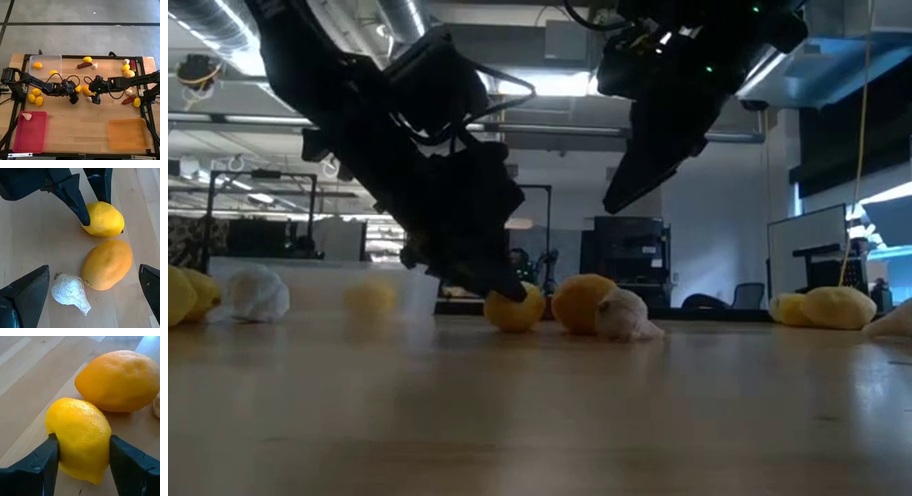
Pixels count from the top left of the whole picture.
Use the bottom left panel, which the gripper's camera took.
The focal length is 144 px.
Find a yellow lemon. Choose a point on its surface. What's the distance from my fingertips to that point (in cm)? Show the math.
Where the fingertips would meet: pixel (82, 442), depth: about 11.0 cm
Yellow lemon: pixel (80, 438), depth: about 9.4 cm
Forward = object depth - fingertip depth = 9.4 - 11.0 = -1.6 cm
Right of the fingertips: about -0.2 cm
Down from the fingertips: about -0.5 cm
Straight-line distance = sqrt(forward^2 + right^2 + down^2) = sqrt((-1.6)^2 + (-0.2)^2 + (-0.5)^2) = 1.7 cm
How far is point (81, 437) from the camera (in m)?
0.094
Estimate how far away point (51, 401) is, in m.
0.157
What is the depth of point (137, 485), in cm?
6.3
